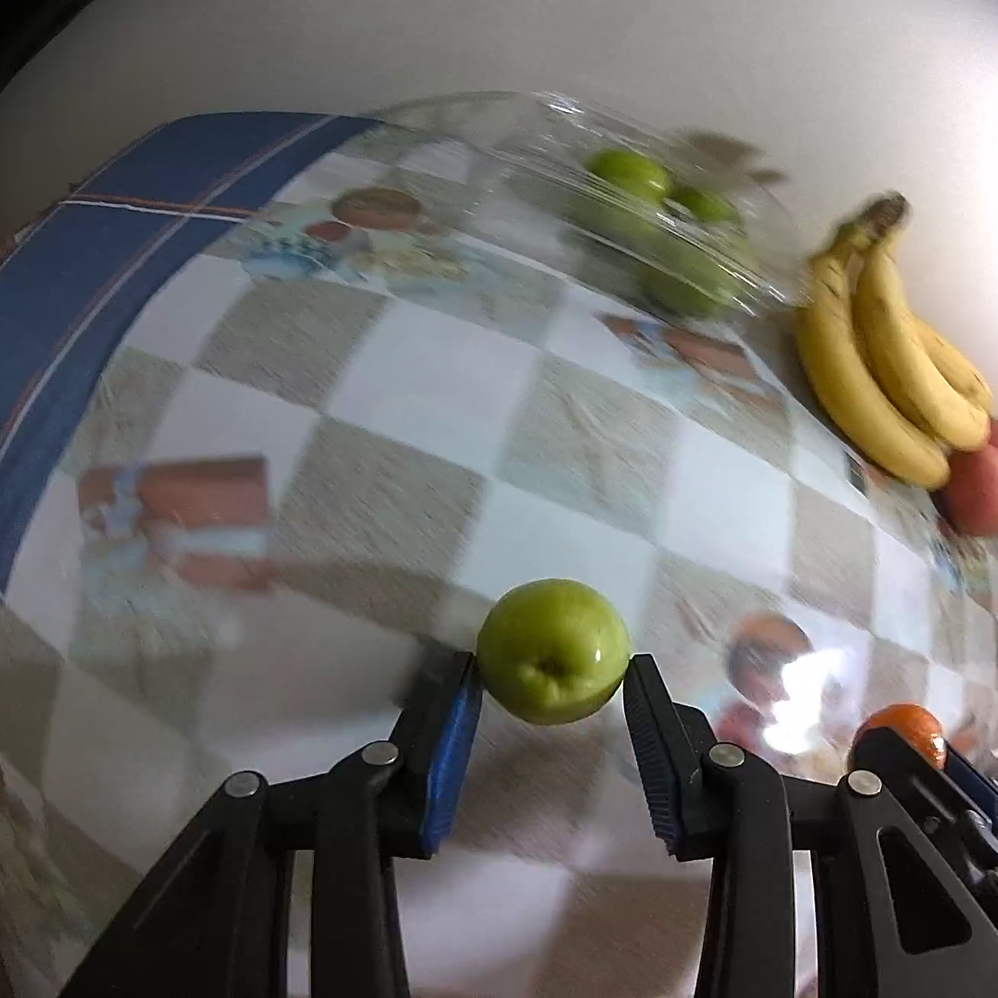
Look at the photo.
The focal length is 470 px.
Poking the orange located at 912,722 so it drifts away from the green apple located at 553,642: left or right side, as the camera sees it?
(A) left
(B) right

(A)

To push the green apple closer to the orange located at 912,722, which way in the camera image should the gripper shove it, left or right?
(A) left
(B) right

(B)

